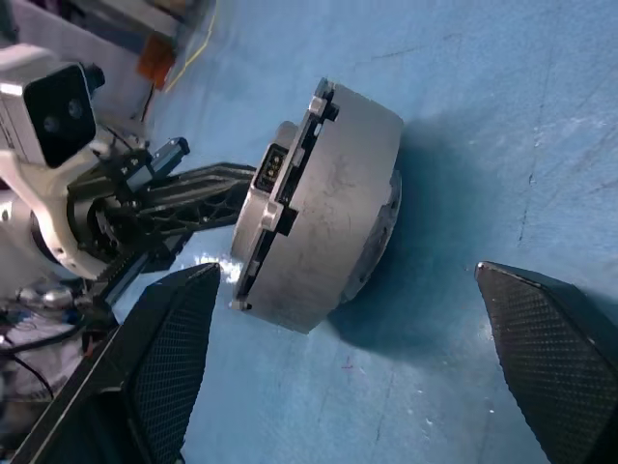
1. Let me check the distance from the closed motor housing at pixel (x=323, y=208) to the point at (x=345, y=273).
0.021 meters.
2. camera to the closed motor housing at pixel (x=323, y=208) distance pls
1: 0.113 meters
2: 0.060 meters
1
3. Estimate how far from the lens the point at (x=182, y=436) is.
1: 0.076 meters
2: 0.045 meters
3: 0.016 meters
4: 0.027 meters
1
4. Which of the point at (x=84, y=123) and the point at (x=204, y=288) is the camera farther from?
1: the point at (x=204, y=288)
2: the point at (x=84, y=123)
2
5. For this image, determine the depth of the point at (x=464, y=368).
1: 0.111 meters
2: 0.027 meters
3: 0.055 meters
1
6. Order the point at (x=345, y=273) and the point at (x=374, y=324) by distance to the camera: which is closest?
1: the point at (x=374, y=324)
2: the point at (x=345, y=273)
2
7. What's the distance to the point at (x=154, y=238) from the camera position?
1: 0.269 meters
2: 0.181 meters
2
